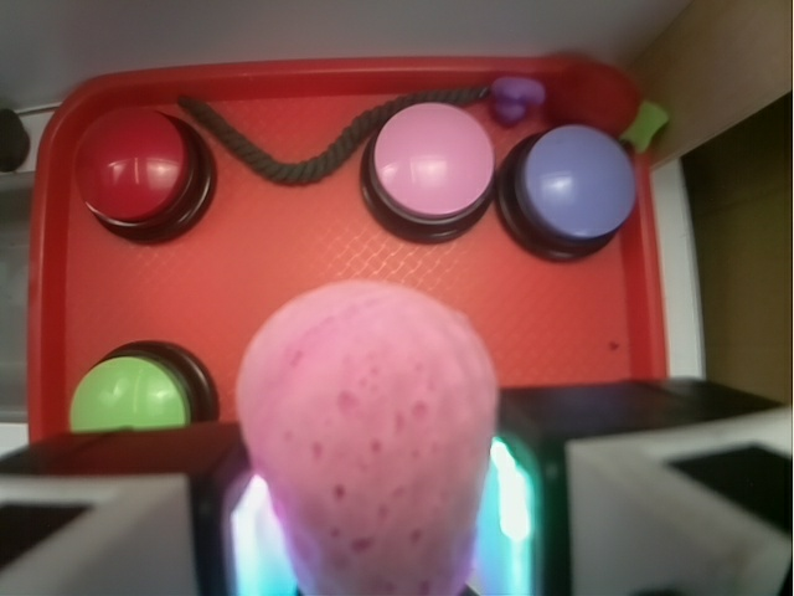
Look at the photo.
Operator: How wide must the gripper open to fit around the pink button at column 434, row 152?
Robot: 6.8 centimetres
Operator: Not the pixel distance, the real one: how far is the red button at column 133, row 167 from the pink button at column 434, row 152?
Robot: 17.7 centimetres
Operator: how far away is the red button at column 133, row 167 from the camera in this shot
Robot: 23.3 centimetres
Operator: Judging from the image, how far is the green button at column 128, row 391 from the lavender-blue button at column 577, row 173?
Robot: 28.7 centimetres
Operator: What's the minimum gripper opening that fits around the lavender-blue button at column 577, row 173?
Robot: 7.0 centimetres
